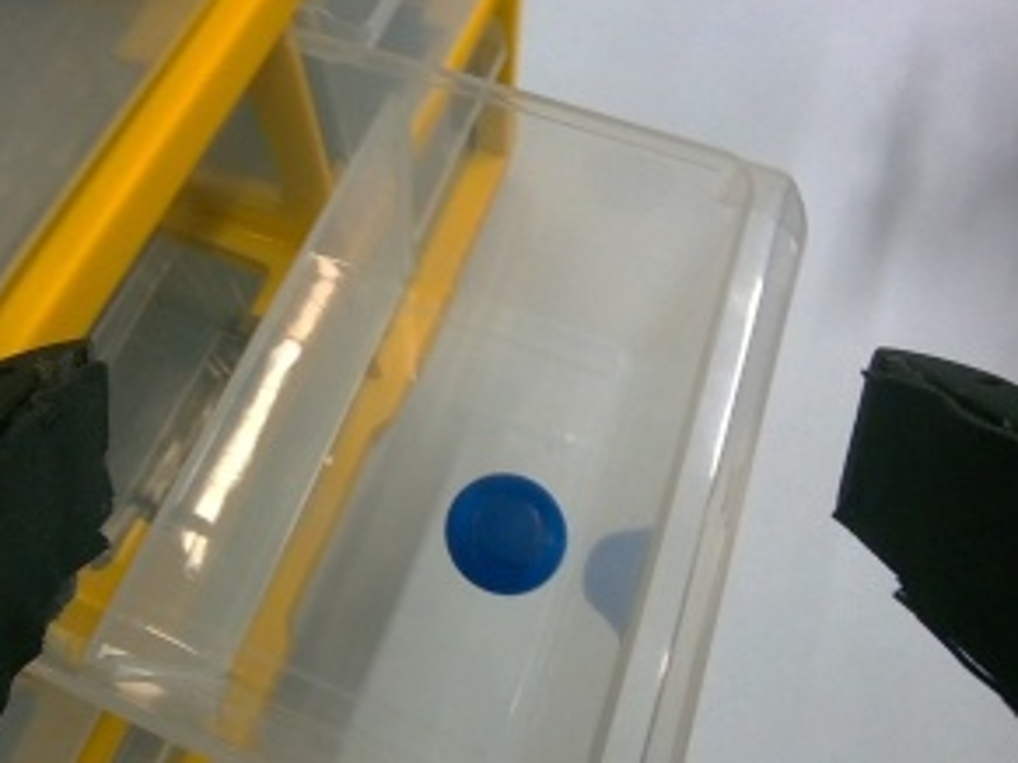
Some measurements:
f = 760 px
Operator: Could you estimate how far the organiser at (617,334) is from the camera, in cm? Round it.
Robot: About 19 cm.
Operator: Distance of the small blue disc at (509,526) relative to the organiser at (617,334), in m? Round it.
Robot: About 0.06 m.
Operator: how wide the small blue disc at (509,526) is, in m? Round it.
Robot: About 0.03 m.
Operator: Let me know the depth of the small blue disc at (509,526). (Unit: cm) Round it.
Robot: About 18 cm.
